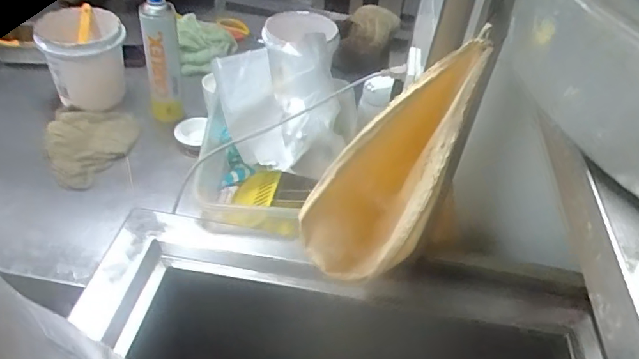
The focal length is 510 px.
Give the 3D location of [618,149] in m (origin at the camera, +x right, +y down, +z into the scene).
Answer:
(0.118, -0.012, 0.201)

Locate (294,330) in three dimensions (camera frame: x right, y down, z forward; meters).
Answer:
(-0.038, 0.234, 0.788)

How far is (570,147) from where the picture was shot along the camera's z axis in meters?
0.233

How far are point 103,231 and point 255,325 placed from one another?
11.26 inches

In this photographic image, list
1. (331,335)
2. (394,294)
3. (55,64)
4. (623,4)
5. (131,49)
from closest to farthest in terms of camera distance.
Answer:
(623,4)
(394,294)
(331,335)
(55,64)
(131,49)

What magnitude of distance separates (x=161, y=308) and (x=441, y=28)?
0.578m

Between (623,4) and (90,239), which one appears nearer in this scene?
(623,4)

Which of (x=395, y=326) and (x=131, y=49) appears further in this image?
(x=131, y=49)

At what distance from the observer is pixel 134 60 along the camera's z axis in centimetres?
114.2

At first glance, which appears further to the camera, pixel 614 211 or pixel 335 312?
pixel 335 312

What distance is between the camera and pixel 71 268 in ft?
2.503

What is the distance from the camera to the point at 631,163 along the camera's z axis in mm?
197

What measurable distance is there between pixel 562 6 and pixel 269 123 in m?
0.611

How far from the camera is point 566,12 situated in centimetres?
21.7

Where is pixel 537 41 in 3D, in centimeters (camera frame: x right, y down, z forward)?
(10.2, -6.4, 23.6)

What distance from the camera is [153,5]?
2.835ft

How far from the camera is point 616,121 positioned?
0.199m

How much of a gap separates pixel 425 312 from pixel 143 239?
401 mm

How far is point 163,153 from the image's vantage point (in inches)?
37.50

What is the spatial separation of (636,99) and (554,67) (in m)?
0.048

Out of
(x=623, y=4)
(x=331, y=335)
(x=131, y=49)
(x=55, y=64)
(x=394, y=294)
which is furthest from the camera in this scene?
(x=131, y=49)

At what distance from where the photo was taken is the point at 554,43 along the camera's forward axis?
225 millimetres

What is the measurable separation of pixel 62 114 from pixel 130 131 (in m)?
0.156
